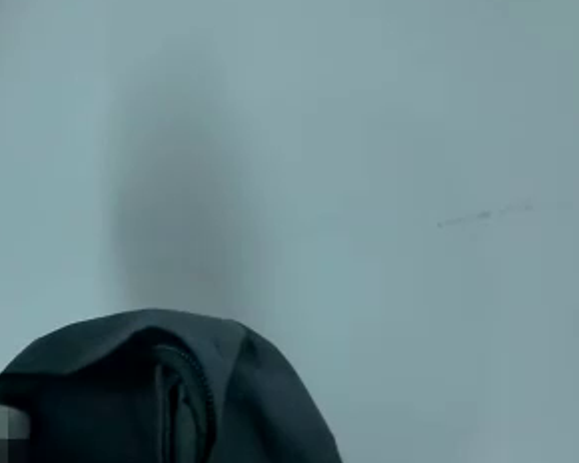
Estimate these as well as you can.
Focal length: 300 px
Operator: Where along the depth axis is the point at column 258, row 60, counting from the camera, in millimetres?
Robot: approx. 363 mm
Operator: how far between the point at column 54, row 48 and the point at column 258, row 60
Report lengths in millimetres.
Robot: approx. 478 mm
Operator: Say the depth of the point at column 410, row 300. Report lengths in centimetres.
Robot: approx. 31.1 cm
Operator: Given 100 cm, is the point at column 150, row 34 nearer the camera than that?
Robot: yes
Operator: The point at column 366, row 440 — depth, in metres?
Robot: approx. 0.320 m
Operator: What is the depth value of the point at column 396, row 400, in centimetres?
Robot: approx. 31.1 cm
